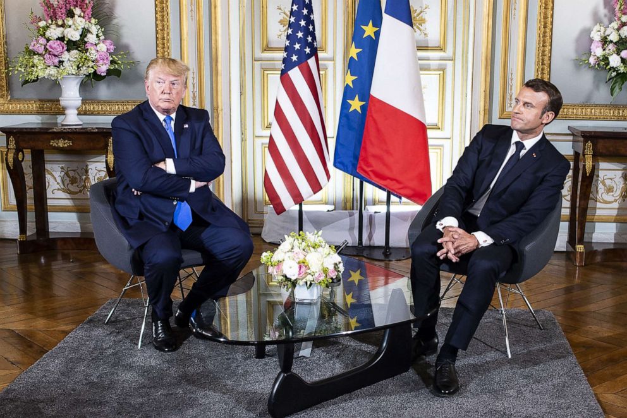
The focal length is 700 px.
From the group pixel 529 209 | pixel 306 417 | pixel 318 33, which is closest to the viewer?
pixel 306 417

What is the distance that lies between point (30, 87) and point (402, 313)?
3.88 meters

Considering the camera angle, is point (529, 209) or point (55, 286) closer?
point (529, 209)

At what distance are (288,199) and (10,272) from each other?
1.93m

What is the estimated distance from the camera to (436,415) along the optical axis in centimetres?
269

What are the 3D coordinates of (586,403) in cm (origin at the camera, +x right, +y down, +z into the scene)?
(108, 77, 278)

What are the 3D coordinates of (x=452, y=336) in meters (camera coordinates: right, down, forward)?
(0.59, 0.54, 2.95)

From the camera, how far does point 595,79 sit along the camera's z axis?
16.7 feet

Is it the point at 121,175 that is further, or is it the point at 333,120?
the point at 333,120

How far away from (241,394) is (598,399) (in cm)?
146

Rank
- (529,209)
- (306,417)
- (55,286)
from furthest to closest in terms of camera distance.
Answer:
(55,286)
(529,209)
(306,417)

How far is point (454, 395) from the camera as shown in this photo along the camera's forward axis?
2863 mm

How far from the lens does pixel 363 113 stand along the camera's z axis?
488 cm

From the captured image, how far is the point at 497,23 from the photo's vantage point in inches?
202

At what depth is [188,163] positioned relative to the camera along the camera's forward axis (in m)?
3.52

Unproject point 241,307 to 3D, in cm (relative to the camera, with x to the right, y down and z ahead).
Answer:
(-29, 40, 284)

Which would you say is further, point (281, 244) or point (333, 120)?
point (333, 120)

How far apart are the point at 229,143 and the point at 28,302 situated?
2083mm

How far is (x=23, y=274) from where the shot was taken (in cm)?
462

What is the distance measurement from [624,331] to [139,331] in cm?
250

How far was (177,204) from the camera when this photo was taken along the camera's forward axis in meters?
3.53

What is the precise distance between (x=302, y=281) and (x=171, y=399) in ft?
2.37

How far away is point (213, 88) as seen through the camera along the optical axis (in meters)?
5.45
